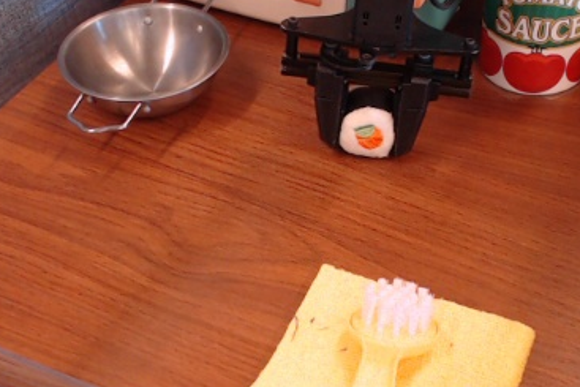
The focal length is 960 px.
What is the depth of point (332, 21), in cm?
50.0
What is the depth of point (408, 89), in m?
0.49
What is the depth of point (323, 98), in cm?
50.7
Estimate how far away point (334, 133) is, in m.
0.52
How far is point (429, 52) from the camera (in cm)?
48.6
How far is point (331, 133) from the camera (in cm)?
52.2
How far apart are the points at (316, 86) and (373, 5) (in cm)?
5.4
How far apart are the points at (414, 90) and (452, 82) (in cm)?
2.1
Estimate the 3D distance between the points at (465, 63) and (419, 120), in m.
0.04
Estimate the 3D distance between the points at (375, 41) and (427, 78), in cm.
3.3
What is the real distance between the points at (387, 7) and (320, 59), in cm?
4.8
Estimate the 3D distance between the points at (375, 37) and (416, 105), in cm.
4.2
